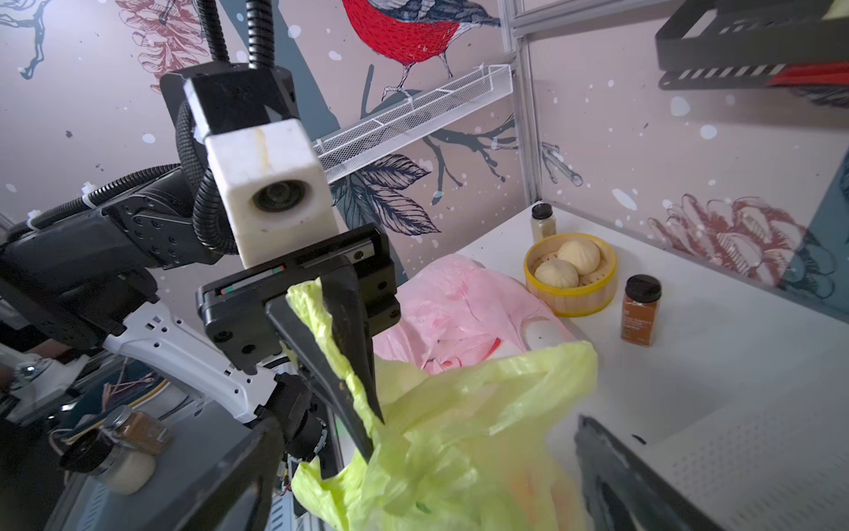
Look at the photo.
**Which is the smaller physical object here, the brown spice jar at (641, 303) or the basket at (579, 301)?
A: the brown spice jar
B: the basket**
A: the brown spice jar

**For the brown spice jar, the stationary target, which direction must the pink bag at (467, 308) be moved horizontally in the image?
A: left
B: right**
B: right

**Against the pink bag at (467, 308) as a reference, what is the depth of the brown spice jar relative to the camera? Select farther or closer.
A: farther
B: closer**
B: closer

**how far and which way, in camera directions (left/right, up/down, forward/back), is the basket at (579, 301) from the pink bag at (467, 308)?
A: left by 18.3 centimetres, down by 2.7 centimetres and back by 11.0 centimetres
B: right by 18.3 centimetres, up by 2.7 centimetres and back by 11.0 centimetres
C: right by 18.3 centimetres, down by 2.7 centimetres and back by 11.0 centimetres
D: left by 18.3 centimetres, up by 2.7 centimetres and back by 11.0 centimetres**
B: right by 18.3 centimetres, up by 2.7 centimetres and back by 11.0 centimetres

